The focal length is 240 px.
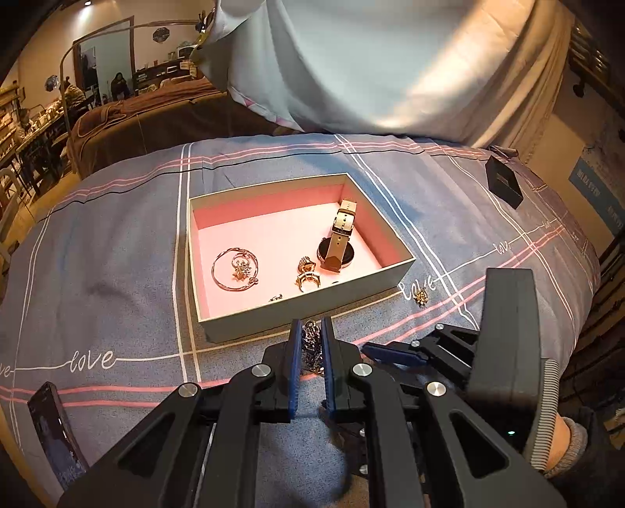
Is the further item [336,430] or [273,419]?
[336,430]

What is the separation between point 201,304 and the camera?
0.179 meters

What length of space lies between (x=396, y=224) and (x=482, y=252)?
16.0cm

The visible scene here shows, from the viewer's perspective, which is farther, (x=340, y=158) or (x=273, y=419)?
(x=340, y=158)

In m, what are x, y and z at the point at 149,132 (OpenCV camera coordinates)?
(-0.686, -0.549, 0.723)

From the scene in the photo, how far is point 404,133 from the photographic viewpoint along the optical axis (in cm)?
51.2

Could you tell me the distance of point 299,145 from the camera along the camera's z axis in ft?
1.320

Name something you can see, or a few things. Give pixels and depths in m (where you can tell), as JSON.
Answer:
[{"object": "big pale pillow", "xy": [391, 59]}, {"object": "watch", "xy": [339, 242], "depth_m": 0.231}, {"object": "small black box", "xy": [504, 184], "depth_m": 0.415}, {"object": "thin bangle", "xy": [213, 270]}, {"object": "open box", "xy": [311, 302], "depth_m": 0.196}, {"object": "silver chain necklace", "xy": [311, 344]}]

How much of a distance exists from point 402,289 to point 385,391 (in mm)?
199

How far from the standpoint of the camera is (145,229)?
0.255m

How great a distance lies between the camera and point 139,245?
9.43 inches

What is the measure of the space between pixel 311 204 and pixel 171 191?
210mm

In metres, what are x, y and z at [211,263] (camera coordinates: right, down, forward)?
(-0.108, 0.000, 0.242)

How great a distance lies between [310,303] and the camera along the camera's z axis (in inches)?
7.76

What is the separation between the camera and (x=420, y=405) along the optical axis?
64 mm

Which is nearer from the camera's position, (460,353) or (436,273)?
(460,353)

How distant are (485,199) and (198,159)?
587 mm

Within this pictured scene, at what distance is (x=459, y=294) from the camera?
0.266m
